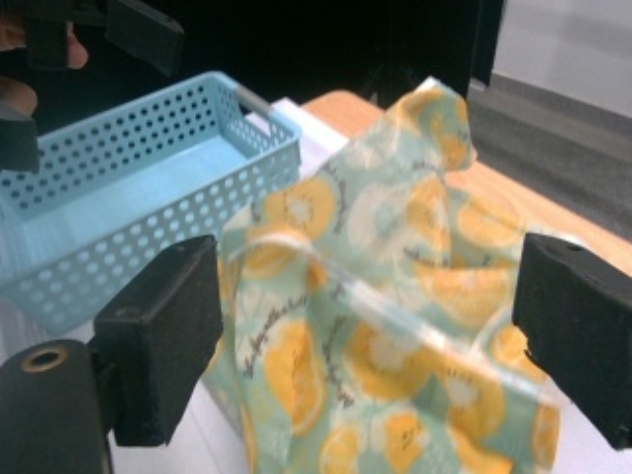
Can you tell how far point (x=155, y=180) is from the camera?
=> about 52.4 cm
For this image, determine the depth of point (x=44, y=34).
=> about 20.7 cm
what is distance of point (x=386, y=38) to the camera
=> about 142.7 cm
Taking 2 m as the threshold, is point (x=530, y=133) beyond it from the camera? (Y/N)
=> N
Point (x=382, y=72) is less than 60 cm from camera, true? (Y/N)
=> N
